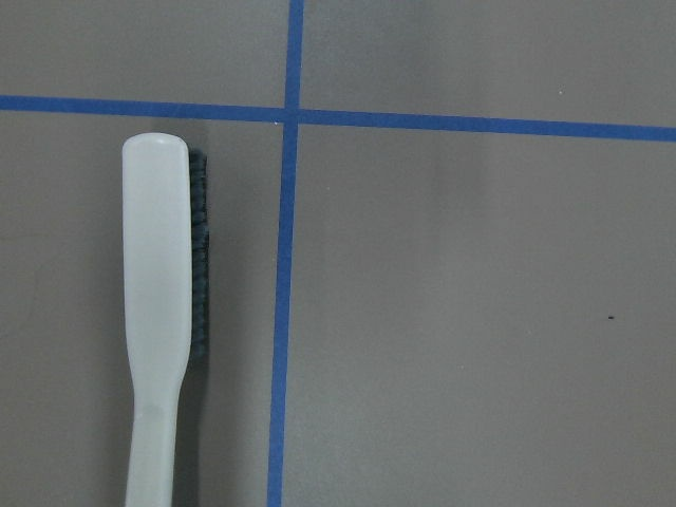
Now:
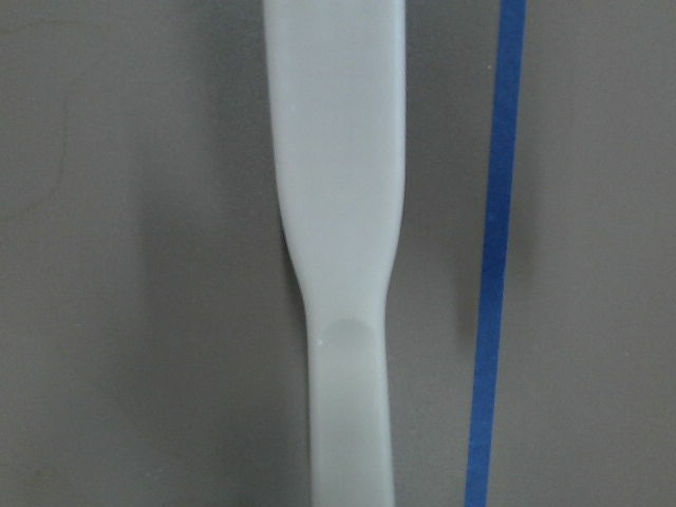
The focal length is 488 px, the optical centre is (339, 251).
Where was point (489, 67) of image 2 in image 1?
[274, 260]
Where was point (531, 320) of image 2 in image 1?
[304, 408]
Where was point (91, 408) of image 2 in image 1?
[34, 454]
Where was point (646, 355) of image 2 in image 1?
[380, 433]
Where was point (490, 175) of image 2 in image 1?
[276, 320]
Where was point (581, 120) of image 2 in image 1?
[329, 290]
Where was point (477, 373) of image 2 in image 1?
[271, 441]
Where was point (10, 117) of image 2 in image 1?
[6, 284]
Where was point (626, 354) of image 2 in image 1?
[366, 432]
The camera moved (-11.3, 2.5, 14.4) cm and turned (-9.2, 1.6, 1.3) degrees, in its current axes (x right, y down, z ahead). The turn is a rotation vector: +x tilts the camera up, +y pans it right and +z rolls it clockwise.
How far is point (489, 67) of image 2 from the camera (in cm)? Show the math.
In image 1: (274, 260)
Lens distortion: small
Corrected for the turn = (274, 260) rotated by (9.2, -1.6, -1.3) degrees = (259, 183)
Shift in x = 259 - 489 = -230 px
Pixels from centre = 259 - 339 = -80 px
Depth = (focal length * move right - pixels from centre * move ahead) / shift = (488 * (-11.3) - (-80) * 14.4) / (-230) = (-5514.4 - (-1152)) / (-230) = -4362.4 / (-230) = 19.0 cm
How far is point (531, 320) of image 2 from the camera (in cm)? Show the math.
In image 1: (304, 408)
Lens distortion: small
Corrected for the turn = (304, 408) rotated by (9.2, -1.6, -1.3) degrees = (294, 326)
Shift in x = 294 - 531 = -237 px
Pixels from centre = 294 - 339 = -45 px
Depth = (focal length * move right - pixels from centre * move ahead) / shift = (488 * (-11.3) - (-45) * 14.4) / (-237) = (-5514.4 - (-648)) / (-237) = -4866.4 / (-237) = 20.5 cm
